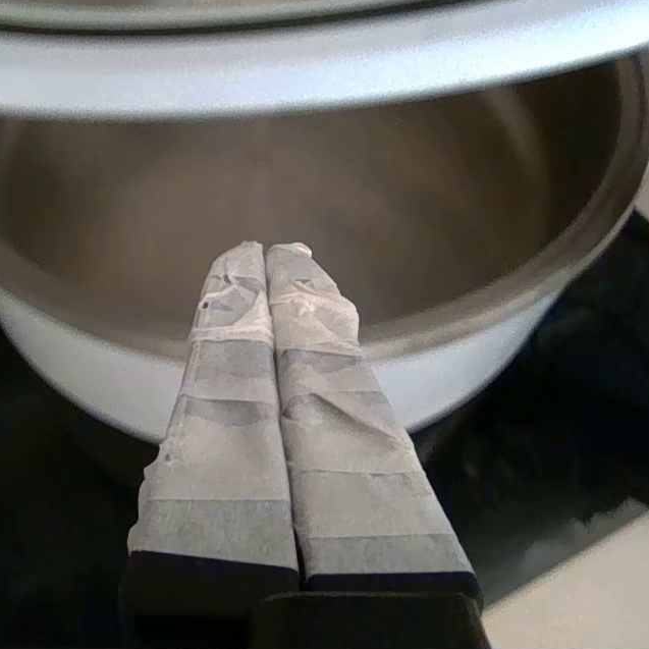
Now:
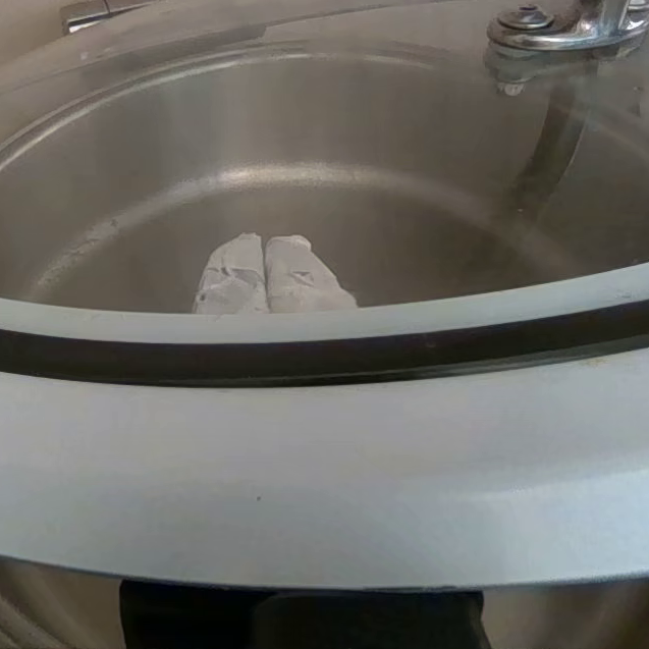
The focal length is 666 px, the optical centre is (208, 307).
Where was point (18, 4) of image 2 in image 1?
out of view
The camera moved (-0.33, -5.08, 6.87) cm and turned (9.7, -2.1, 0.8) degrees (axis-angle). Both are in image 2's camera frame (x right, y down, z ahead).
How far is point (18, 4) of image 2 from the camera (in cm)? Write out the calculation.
Match in image 1: out of view, so can't triangulate
Estimated depth ≈ 35.2 cm
